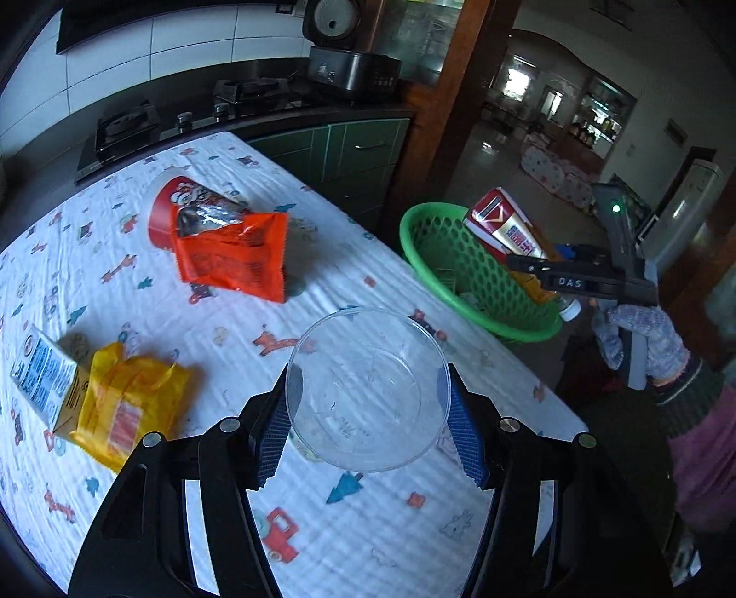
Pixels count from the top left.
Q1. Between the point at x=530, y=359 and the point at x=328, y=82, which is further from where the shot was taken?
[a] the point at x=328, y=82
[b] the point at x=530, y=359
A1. [b]

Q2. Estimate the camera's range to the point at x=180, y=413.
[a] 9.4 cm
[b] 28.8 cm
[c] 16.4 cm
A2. [c]

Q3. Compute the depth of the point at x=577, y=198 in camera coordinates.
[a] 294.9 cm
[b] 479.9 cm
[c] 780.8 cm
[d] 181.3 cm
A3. [a]

